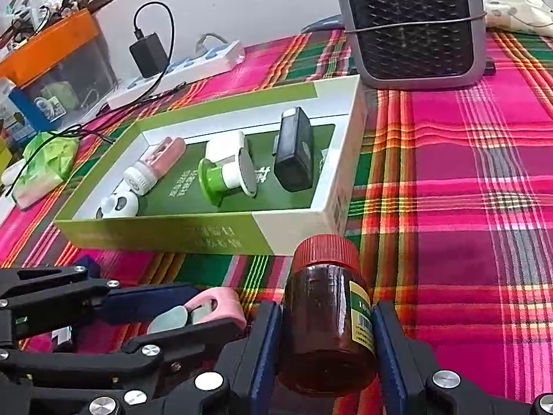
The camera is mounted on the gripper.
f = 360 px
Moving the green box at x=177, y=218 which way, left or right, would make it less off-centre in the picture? right
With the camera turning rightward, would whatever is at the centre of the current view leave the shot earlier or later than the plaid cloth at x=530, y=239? earlier
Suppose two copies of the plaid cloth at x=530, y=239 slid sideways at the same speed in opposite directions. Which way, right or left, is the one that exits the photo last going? left
